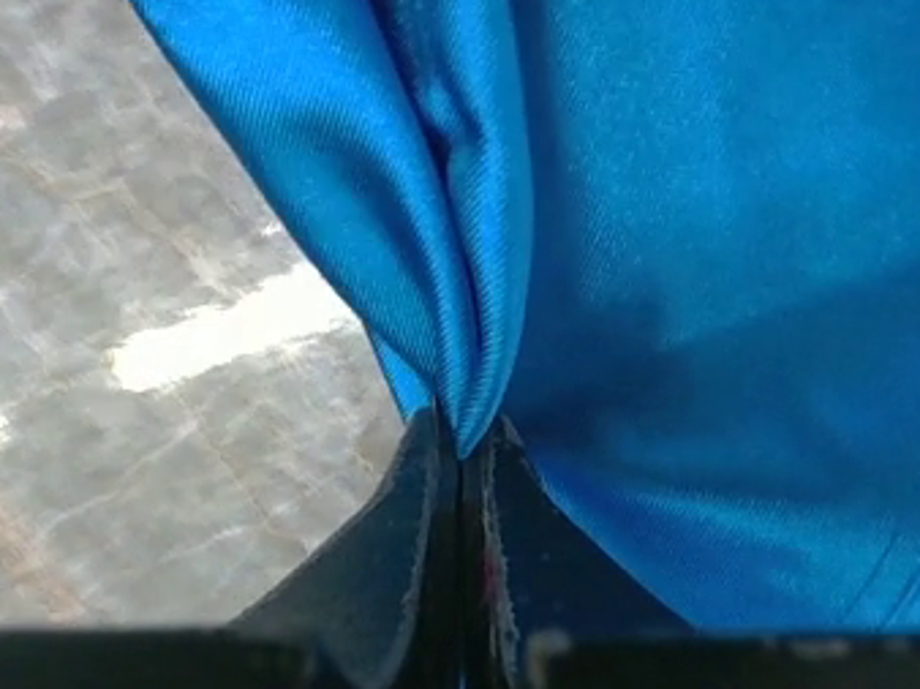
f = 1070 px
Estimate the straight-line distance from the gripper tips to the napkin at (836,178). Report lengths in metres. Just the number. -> 0.061
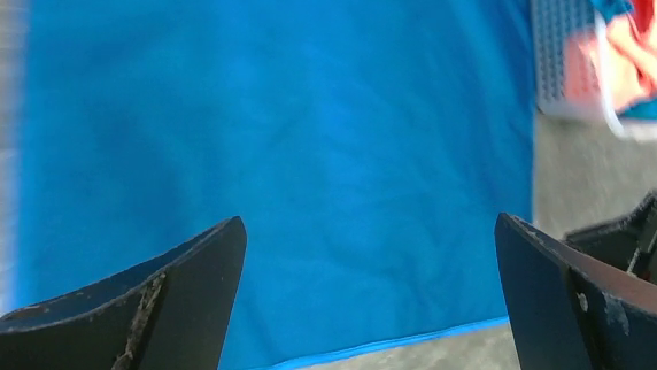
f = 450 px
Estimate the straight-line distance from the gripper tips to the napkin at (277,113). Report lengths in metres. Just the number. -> 0.213
